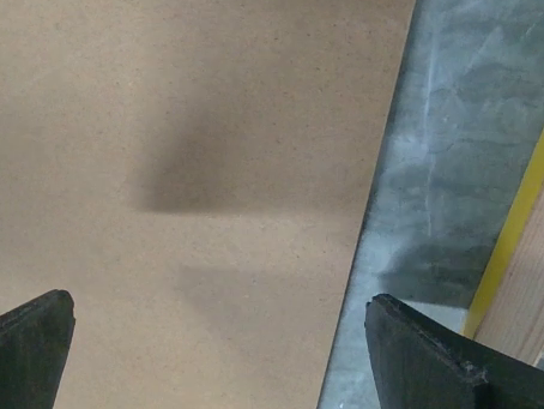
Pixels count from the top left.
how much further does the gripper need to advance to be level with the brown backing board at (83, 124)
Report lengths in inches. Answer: The brown backing board at (83, 124): 2.0 in.
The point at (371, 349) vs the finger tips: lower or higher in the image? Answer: In the image, the point at (371, 349) appears lower than the finger tips.
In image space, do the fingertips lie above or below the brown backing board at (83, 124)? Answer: The fingertips appear below the brown backing board at (83, 124) in the frame.
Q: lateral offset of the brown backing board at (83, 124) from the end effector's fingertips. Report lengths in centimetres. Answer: My estimate is 4.4 cm to the left.
